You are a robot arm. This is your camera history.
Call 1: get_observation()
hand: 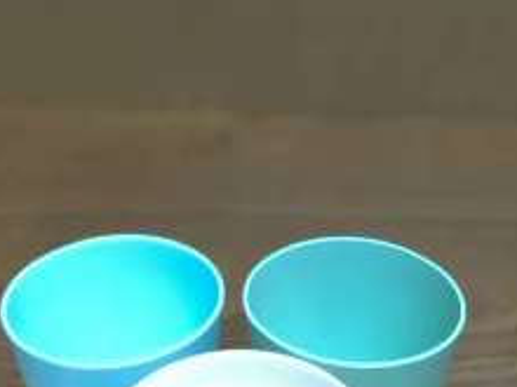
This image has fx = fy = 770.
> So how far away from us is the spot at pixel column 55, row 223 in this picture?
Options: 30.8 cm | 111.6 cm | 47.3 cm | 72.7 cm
47.3 cm
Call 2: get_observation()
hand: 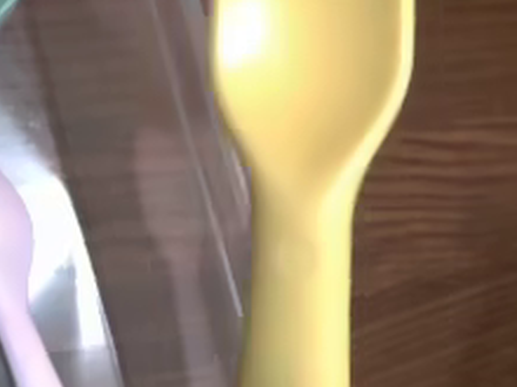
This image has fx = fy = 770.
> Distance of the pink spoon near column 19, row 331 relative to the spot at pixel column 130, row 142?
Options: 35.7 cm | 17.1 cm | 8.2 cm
8.2 cm
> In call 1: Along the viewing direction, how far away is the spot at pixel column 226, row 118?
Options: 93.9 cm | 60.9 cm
60.9 cm
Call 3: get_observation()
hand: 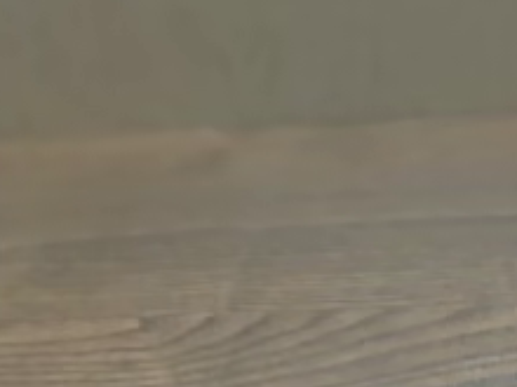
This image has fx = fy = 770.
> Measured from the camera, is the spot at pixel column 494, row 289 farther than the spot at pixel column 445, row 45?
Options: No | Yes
No
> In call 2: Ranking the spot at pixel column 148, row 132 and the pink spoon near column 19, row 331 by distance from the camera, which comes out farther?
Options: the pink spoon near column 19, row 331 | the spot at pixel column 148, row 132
the spot at pixel column 148, row 132
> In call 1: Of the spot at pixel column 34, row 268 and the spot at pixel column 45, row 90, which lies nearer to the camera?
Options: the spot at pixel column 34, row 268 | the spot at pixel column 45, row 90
the spot at pixel column 34, row 268
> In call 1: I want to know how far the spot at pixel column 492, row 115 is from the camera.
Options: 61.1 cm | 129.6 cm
61.1 cm
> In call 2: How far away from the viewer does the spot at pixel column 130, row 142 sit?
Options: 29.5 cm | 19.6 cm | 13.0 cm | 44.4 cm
29.5 cm
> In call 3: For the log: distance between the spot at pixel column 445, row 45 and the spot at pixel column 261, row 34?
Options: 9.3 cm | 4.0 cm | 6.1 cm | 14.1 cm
14.1 cm
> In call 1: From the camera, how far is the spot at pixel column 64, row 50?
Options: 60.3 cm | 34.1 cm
60.3 cm
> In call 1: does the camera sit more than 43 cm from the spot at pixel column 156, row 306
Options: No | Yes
No
